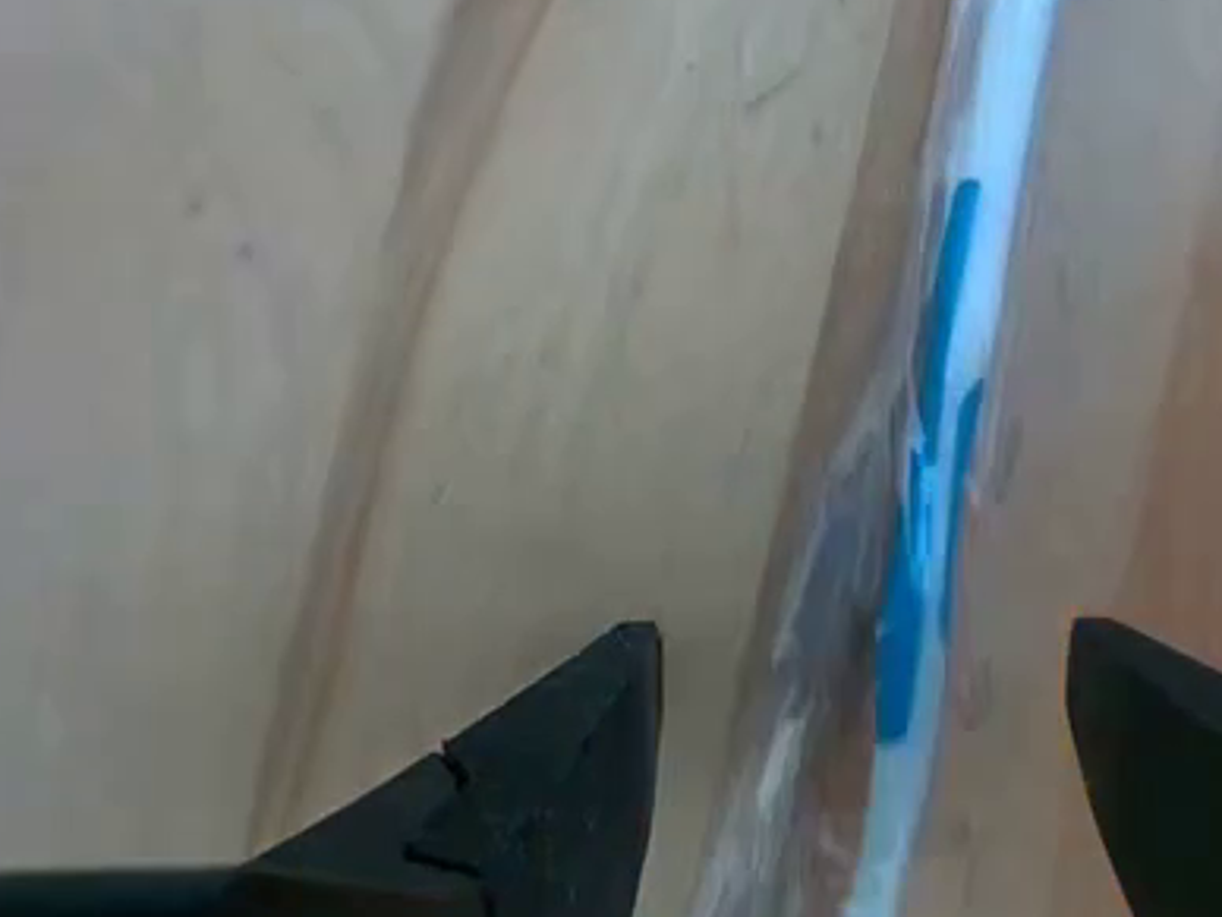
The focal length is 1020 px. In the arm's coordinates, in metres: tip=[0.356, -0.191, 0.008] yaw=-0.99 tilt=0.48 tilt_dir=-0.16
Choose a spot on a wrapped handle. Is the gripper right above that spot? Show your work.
Wrapped handle: at (851, 846)
Going straight down, the gripper lands at: (827, 642)
Gap right in the image: about 0.003 m
Gap up in the image: about -0.025 m
Image right, in the arm's axes = (cos(yaw), sin(yaw)) = (cos(-0.99), sin(-0.99)) = (0.549, -0.836)
Image up, in the arm's axes = (-sin(yaw), cos(yaw)) = (0.836, 0.549)
Move = gap right * image right + gap up * image up = 0.003 * (0.549, -0.836) + (-0.025) * (0.836, 0.549) = (-0.019, -0.016) m
Goal = tip + move = (0.356, -0.191) + (-0.019, -0.016) = (0.337, -0.207) m
Length of the move = sqrt((-0.019)^2 + (-0.016)^2) = 0.025 m
Lined up (within 0.02 m)? 0.025 >= 0.02, so no
